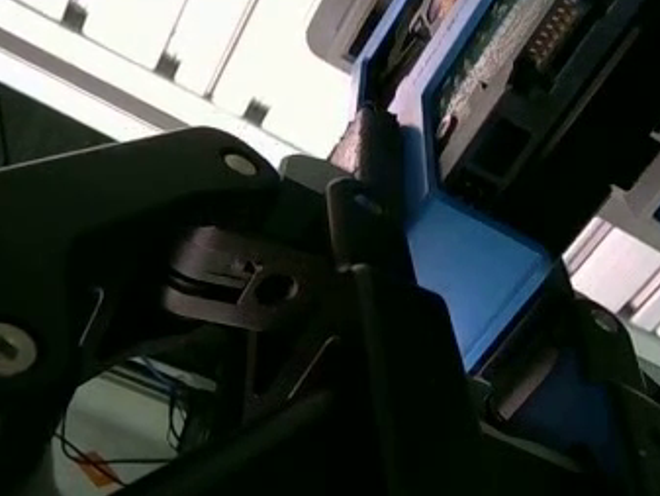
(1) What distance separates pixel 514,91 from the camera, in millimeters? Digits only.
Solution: 120
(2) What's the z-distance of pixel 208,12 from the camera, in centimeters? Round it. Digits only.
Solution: 31
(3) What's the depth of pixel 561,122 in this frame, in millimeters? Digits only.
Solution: 120
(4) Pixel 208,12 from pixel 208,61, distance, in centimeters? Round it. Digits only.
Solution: 2
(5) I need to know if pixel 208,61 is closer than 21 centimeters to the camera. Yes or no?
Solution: no
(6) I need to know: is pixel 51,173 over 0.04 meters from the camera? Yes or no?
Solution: yes
